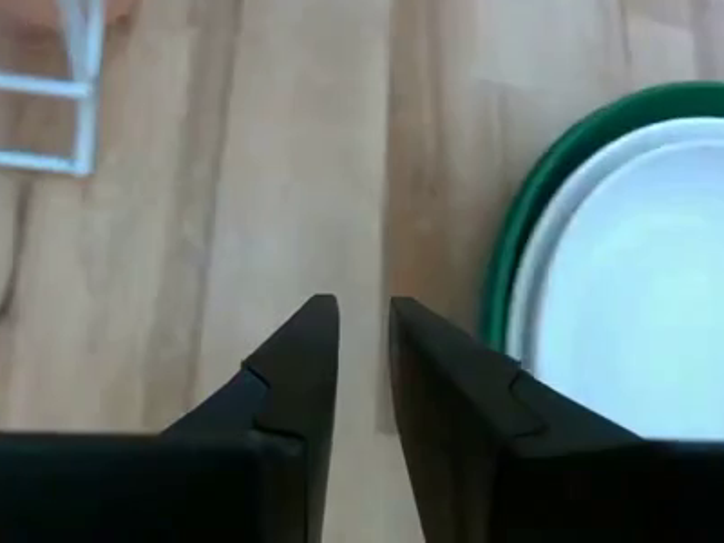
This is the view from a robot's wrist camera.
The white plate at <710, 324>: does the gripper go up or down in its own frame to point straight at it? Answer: down
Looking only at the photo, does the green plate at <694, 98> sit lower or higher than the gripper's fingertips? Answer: higher
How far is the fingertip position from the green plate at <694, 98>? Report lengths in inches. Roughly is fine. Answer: ~9 inches
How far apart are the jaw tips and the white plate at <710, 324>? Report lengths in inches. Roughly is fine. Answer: ~9 inches
